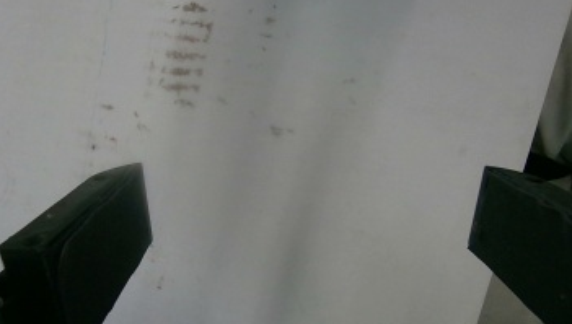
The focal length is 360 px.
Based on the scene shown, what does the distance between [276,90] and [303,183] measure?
67 millimetres

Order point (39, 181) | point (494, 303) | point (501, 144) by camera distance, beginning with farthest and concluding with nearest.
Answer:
point (494, 303) → point (39, 181) → point (501, 144)

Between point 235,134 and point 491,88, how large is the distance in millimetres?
171

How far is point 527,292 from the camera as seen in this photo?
0.075m

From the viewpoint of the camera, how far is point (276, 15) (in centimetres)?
24.0

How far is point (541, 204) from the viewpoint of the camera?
0.229ft

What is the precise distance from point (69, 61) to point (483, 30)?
287 mm

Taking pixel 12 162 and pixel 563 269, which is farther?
pixel 12 162

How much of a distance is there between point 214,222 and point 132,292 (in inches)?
3.32

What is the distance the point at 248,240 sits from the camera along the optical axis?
251mm

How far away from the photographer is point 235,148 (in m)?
0.248

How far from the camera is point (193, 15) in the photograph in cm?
24.5

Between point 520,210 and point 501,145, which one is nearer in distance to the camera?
point 520,210

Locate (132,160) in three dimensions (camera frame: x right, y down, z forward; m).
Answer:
(-0.112, -0.001, 0.255)

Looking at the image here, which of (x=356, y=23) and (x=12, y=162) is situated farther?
(x=12, y=162)

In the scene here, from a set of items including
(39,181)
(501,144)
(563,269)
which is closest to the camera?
(563,269)

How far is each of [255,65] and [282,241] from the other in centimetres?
12.4

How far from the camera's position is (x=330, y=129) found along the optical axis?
0.242 m

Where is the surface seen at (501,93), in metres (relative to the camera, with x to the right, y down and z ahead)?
(0.138, -0.044, 0.231)

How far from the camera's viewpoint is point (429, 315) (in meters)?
0.243

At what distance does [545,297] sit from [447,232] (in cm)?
17.9

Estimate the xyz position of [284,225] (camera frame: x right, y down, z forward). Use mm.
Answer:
(-1, 45, 248)

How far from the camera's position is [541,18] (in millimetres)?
227
